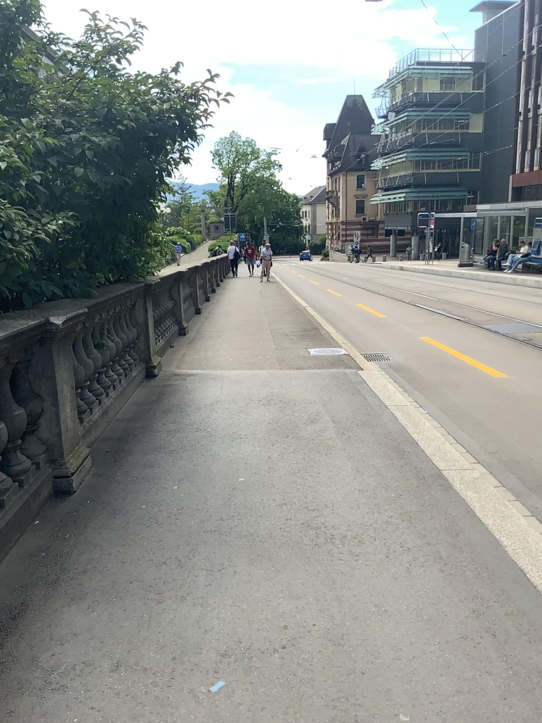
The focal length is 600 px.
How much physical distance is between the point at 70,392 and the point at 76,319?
17.3 inches

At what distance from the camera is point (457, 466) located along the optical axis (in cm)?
409

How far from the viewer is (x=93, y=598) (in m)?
2.48

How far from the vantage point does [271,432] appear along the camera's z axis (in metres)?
4.61

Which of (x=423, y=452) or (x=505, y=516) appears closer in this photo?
(x=505, y=516)

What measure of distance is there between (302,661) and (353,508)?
131 cm

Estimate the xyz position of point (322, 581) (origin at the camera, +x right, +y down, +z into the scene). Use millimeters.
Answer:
(228, 1001, 2646)

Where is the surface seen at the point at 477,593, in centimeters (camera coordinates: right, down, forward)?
(89, 102, 258)

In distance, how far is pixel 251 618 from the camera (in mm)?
2375

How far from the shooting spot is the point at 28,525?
3031mm

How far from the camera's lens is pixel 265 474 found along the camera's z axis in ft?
12.6

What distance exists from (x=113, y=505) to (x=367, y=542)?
1.41 metres

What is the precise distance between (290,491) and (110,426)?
182 centimetres

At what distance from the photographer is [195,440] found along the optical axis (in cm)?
443

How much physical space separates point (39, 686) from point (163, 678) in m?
0.41

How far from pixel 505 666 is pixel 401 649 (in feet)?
1.18

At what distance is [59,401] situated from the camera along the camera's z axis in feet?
11.3

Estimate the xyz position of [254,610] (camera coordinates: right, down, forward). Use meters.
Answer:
(-0.06, 1.03, 2.43)

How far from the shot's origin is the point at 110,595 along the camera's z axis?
8.22ft
